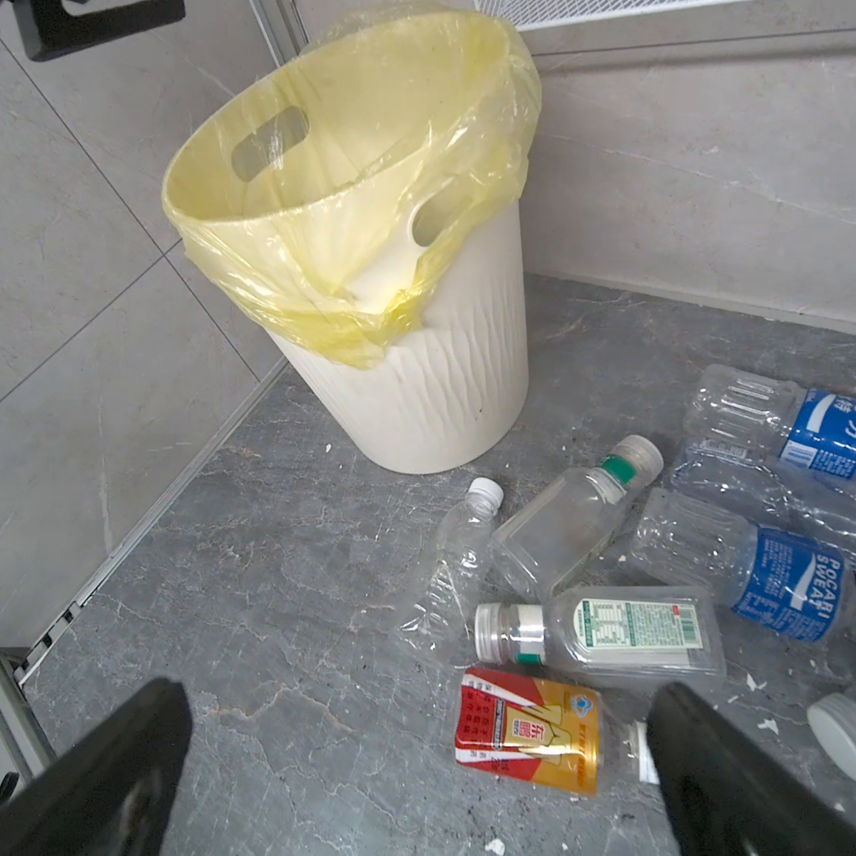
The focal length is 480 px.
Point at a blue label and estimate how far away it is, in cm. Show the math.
Location: (792, 595)
Edge pixels: (778, 632), (808, 538)
Span in pixels = sqrt((808 - 778)^2 + (632 - 538)^2) = 99 px
True span: about 6.1 cm
Distance = focal length * true span / span in pixels = 480 * 6.1 / 99 = 29.6 cm
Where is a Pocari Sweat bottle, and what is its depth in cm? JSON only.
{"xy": [826, 432], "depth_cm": 35.4}
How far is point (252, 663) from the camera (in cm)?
44.6
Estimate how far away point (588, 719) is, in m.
0.302
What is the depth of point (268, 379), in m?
0.704
